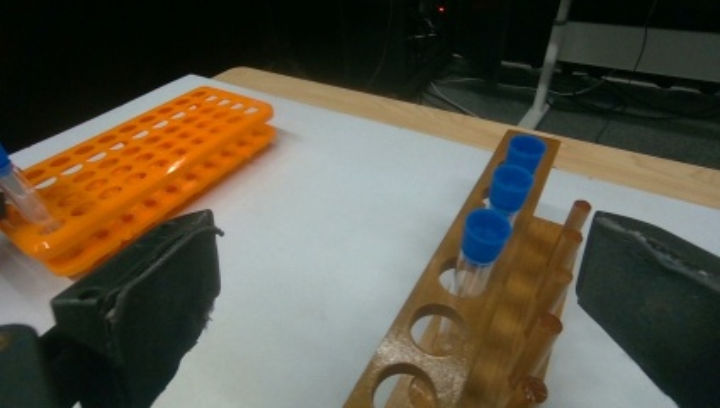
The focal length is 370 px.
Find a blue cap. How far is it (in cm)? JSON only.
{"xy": [486, 233], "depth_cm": 13.7}
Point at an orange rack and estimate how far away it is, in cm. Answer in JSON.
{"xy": [123, 177], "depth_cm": 31.3}
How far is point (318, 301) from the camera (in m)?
0.261
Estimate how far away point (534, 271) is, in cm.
24.8
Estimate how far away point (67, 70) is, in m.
0.981
